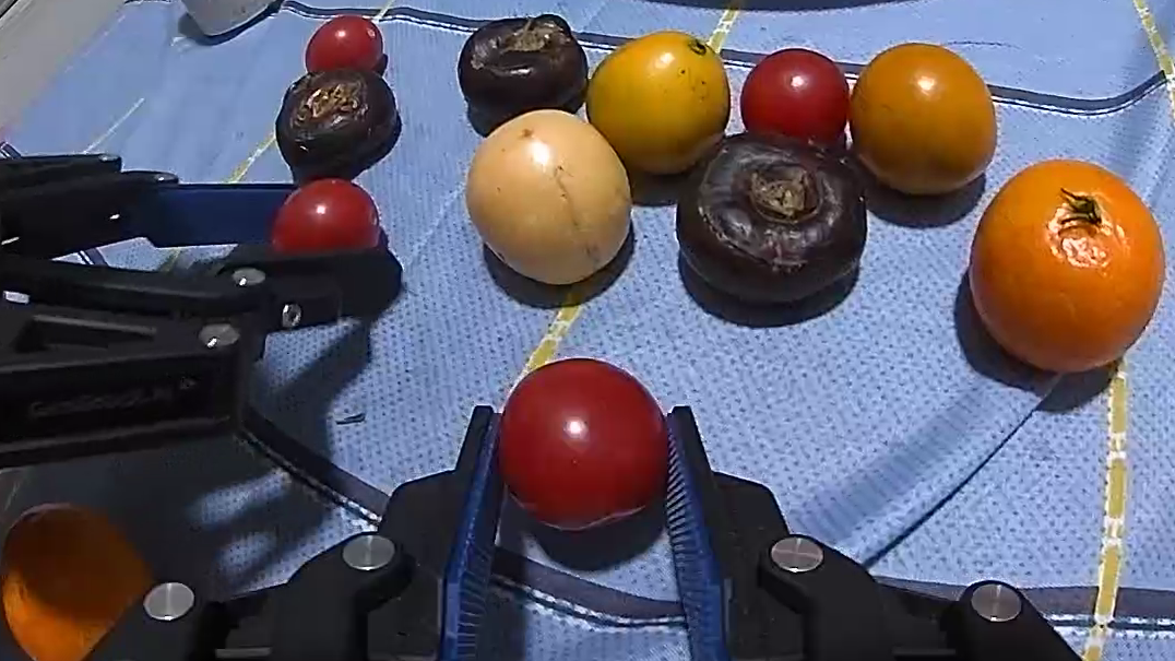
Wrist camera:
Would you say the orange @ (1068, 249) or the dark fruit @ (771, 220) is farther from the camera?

dark fruit

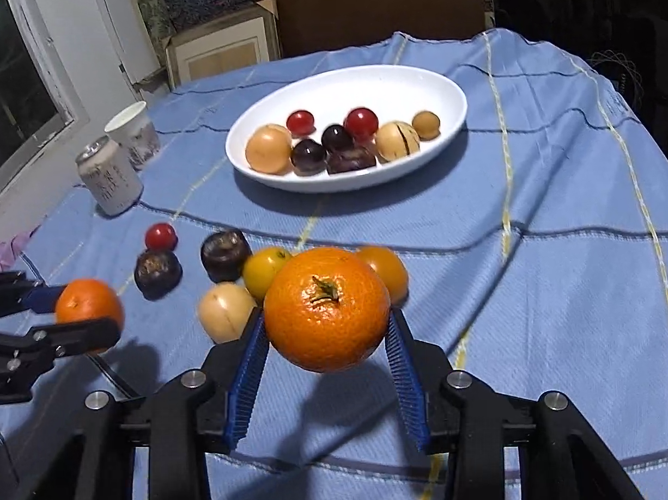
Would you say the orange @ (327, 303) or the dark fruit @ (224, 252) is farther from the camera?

dark fruit

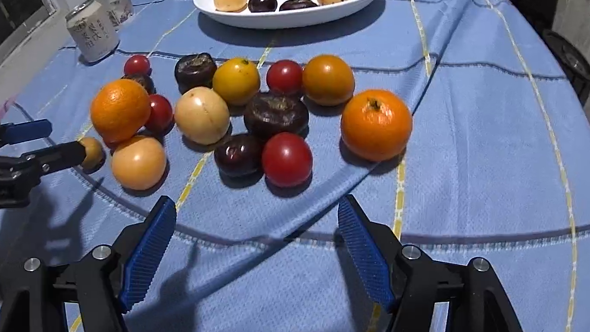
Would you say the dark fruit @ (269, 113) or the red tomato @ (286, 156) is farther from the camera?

dark fruit

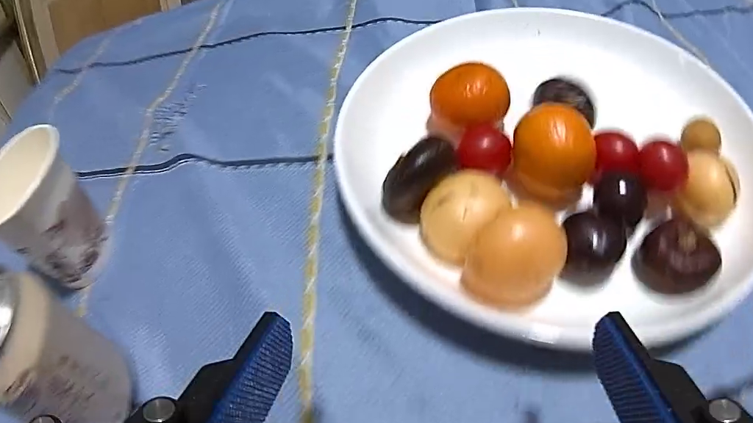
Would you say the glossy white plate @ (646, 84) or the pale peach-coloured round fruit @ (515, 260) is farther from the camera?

glossy white plate

